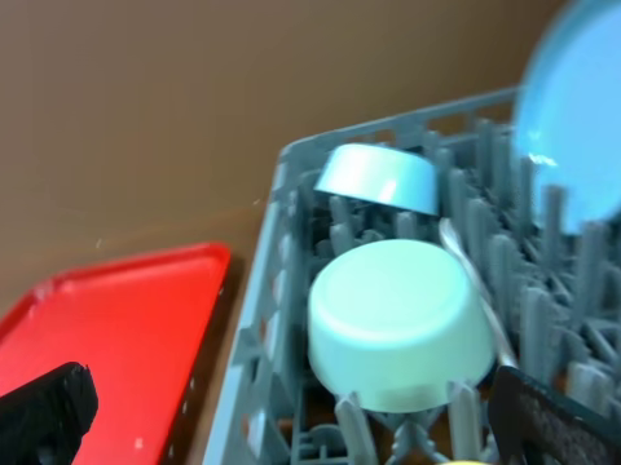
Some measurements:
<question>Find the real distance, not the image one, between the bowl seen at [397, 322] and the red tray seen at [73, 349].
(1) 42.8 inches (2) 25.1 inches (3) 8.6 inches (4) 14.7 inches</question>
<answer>(4)</answer>
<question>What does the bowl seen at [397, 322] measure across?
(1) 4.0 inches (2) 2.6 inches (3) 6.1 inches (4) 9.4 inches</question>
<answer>(1)</answer>
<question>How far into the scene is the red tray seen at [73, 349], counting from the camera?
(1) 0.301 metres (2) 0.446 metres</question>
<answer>(2)</answer>
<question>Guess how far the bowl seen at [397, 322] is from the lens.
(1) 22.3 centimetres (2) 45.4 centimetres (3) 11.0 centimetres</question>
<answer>(1)</answer>
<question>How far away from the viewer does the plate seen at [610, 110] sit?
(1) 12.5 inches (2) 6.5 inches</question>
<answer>(1)</answer>
